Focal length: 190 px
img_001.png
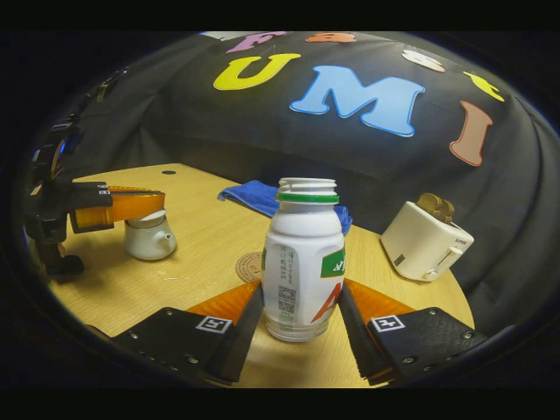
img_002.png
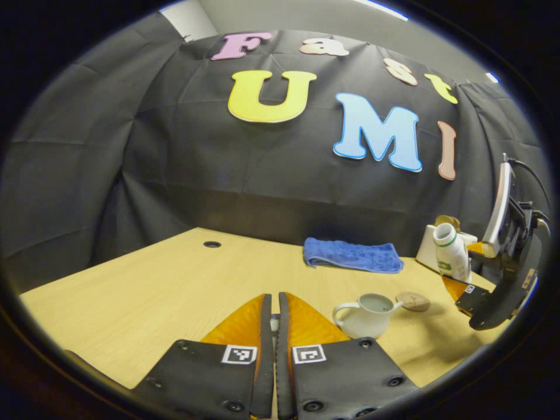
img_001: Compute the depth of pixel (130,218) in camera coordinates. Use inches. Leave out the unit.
6.4
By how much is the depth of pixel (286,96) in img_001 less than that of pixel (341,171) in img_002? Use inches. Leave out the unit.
6.1
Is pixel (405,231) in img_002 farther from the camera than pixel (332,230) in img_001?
yes
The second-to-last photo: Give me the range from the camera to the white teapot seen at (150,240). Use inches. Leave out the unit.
7.2
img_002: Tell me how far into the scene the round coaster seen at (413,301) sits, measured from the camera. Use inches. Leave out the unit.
12.1
